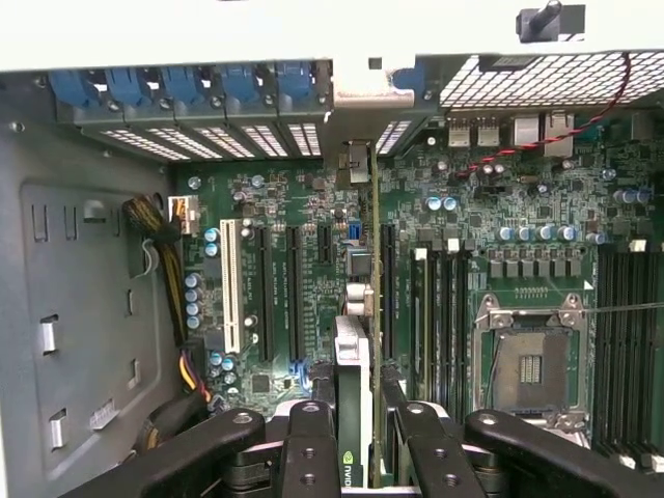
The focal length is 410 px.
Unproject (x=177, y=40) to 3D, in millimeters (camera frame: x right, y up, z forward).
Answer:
(-44, 61, 116)

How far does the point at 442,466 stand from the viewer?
0.079 m

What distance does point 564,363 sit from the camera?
272 millimetres

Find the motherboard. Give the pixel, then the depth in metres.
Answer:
(519, 270), 0.267 metres

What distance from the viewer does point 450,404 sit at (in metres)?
0.275

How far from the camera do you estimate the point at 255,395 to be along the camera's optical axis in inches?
10.94

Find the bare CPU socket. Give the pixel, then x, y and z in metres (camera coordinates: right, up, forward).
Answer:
(529, 364), at (0.134, -0.075, 0.273)

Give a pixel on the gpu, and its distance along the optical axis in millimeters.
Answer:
(355,364), 132 millimeters

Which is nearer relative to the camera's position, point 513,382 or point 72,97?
point 72,97

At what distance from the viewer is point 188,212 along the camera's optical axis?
0.818 feet

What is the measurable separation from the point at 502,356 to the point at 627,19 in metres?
0.210

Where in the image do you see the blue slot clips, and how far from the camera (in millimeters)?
(188, 88), 147 millimeters

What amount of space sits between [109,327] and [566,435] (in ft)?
0.944

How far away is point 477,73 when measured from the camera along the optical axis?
17.0 centimetres

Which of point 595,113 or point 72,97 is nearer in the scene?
point 72,97

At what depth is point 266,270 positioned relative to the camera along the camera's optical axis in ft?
0.881

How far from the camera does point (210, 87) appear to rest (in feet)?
0.505

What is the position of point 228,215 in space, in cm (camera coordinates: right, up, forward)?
(-6.7, 2.6, 26.9)

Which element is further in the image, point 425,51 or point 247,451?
point 425,51

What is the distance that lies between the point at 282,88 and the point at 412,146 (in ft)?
0.442

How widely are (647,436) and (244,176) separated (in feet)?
1.059
